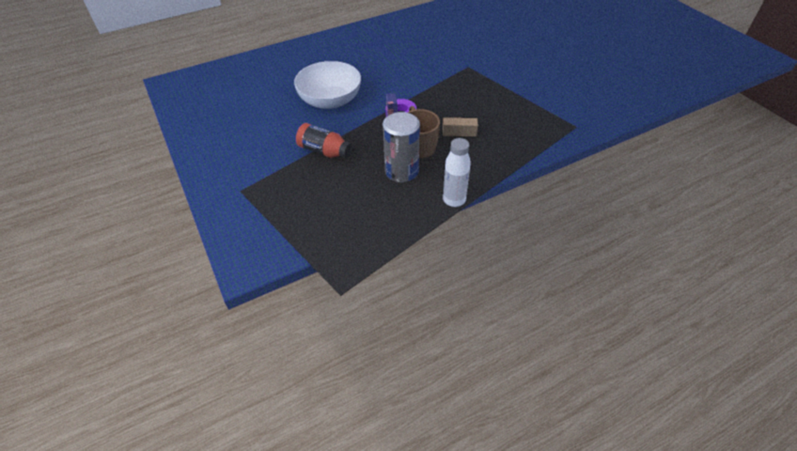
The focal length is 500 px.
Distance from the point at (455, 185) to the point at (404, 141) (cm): 11.9 cm
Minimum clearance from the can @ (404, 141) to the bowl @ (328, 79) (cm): 19.4 cm
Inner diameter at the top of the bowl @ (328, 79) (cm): 14.4 cm
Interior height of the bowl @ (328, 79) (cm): 4.7 cm
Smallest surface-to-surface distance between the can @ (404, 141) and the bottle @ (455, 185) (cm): 6.8 cm
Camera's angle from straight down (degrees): 41°
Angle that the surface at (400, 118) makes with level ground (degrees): 0°
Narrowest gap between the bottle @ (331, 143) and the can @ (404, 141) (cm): 7.7 cm
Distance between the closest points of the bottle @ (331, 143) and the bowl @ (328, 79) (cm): 7.4 cm
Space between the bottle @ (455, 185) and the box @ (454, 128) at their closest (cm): 16.0 cm
